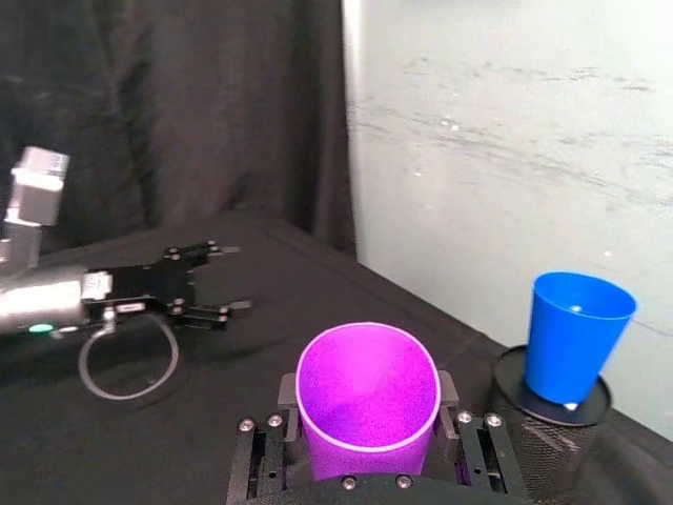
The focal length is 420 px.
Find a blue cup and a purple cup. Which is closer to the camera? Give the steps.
Blue cup: at (580, 316), depth ≈ 25.7 cm
Purple cup: at (368, 379), depth ≈ 17.0 cm
Compare the depths: 17.0 < 25.7
Closer: purple cup
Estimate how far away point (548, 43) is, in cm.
61.2
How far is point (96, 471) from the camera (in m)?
0.351
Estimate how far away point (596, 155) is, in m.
0.602
